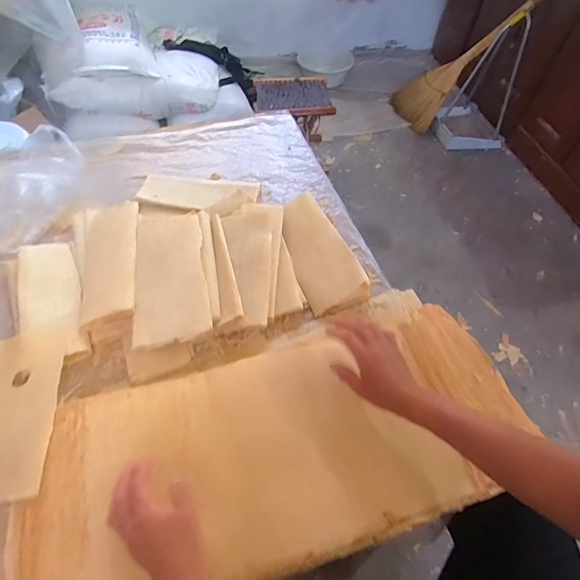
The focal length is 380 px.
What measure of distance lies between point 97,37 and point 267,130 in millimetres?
1074

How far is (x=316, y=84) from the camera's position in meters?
1.642

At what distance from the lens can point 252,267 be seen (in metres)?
0.738

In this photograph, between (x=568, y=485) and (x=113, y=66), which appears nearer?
(x=568, y=485)

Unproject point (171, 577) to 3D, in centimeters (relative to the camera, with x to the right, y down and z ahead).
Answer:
(-12.5, 30.4, 40.6)

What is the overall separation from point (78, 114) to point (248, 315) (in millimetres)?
1543

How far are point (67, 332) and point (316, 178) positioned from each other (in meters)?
0.654

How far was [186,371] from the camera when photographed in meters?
0.651

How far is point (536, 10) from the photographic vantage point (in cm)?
164.7

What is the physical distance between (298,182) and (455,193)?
1.062 m

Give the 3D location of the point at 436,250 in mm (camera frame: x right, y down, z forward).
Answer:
(573, -154, 1493)

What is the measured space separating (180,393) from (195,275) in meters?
0.220

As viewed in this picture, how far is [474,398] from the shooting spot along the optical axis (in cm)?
59.9

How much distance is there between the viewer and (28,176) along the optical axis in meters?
0.856

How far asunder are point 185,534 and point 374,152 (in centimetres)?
185.3

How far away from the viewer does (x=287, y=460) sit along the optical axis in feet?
1.767

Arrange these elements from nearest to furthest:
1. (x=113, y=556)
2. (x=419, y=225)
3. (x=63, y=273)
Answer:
1. (x=113, y=556)
2. (x=63, y=273)
3. (x=419, y=225)

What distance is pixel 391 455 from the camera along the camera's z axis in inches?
21.42

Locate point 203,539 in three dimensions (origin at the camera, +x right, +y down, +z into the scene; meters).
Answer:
(-0.100, 0.289, 0.445)

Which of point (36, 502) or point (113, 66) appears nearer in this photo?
point (36, 502)

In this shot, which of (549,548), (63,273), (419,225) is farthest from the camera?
(419,225)

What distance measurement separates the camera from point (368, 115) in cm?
206.1

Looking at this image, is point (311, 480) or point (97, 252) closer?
point (311, 480)
